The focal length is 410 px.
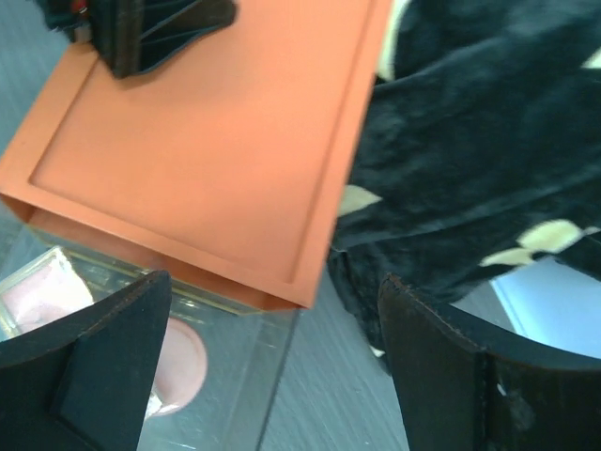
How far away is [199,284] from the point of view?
0.858 ft

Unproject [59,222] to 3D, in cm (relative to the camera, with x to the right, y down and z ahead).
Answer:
(-14.0, -0.2, 22.8)

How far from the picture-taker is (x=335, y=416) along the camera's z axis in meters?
0.432

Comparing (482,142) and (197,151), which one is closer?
(197,151)

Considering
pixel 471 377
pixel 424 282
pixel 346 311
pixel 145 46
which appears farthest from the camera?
pixel 346 311

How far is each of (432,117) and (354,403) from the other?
0.307 meters

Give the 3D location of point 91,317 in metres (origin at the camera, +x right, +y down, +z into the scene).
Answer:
(-0.051, 0.022, 0.096)

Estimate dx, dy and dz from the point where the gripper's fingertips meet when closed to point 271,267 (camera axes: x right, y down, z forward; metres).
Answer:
(-0.004, 0.002, 0.064)

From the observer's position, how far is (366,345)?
0.465 m

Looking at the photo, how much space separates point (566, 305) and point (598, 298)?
4.0 centimetres

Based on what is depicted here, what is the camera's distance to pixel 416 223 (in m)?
0.351

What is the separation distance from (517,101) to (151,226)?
0.273 m

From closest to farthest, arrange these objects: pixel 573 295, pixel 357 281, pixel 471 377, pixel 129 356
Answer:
pixel 471 377 < pixel 129 356 < pixel 357 281 < pixel 573 295

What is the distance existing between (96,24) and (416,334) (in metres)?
0.190

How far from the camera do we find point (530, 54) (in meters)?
0.297

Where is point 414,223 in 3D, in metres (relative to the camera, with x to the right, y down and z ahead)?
(0.097, -0.002, 0.352)

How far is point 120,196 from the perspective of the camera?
7.51 inches

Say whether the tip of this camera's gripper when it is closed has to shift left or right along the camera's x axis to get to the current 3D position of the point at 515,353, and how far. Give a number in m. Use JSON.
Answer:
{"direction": "right", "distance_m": 0.049}

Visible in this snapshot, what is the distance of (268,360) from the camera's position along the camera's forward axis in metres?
0.418

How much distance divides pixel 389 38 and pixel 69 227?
0.267 meters

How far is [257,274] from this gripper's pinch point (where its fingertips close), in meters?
0.059

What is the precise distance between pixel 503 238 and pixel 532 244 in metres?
0.041

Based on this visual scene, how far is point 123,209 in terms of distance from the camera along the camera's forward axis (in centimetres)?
19.0

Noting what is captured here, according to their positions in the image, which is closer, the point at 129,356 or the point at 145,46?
the point at 129,356

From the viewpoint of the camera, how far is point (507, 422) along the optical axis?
0.067 meters

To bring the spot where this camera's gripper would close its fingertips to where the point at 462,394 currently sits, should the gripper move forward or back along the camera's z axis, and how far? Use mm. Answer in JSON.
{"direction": "back", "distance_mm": 66}
